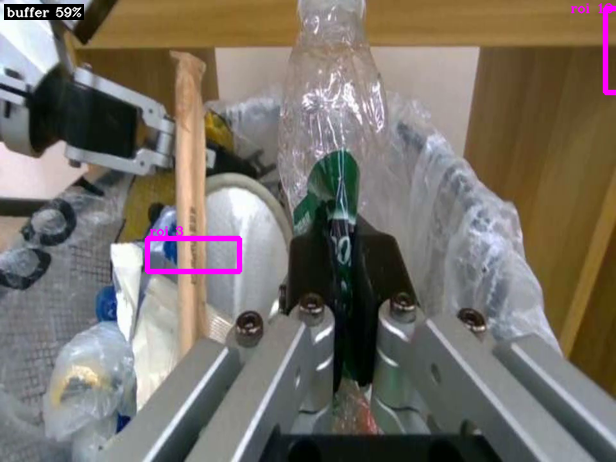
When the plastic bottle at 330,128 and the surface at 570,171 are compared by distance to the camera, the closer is the plastic bottle at 330,128.
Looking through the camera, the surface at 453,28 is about 11.0 inches away.
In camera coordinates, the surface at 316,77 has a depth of 5.4 inches.
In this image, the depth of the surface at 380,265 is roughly 4.3 inches.
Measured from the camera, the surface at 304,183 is 5.3 inches away.
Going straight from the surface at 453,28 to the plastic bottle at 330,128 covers 8.6 inches.
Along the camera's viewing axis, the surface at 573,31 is 10.7 inches out.
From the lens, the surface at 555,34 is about 10.8 inches away.
